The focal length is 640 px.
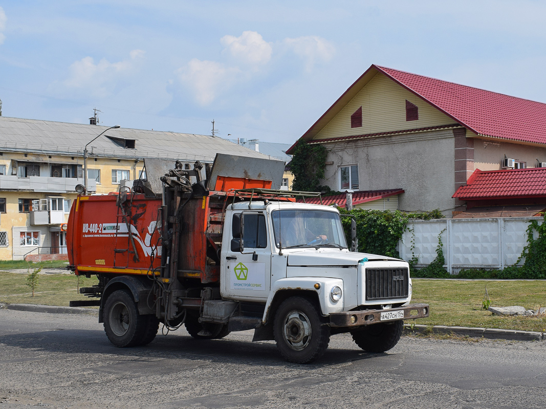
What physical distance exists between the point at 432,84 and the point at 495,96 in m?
4.57

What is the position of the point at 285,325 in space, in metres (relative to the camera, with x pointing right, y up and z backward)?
(0.17, -1.69, -8.97)

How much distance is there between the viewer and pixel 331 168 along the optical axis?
3389 centimetres

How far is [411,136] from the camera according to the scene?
99.2ft

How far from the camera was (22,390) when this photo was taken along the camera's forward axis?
25.1ft

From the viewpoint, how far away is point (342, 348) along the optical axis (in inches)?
410

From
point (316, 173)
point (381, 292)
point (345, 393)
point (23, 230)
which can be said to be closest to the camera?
point (345, 393)

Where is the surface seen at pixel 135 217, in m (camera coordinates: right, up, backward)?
(-2.44, -0.23, -11.38)

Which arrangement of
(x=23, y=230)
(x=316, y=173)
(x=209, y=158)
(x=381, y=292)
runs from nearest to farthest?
(x=381, y=292), (x=316, y=173), (x=23, y=230), (x=209, y=158)

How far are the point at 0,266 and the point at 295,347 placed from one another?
130 ft

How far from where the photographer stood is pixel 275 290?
30.0 ft

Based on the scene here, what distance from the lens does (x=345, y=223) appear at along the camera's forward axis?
42.1ft

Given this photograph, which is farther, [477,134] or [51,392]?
[477,134]

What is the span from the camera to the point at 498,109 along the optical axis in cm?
3260

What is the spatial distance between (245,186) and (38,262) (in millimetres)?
41892

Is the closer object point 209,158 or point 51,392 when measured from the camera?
point 51,392

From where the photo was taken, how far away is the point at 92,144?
60907 mm

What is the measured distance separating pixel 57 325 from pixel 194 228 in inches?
217

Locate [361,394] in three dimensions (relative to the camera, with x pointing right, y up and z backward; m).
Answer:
(0.97, -2.09, -7.06)

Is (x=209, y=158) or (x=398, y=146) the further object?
(x=209, y=158)

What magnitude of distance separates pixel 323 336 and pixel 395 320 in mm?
1146

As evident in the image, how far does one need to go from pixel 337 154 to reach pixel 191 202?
23.6 metres

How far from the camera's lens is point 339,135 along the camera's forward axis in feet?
109
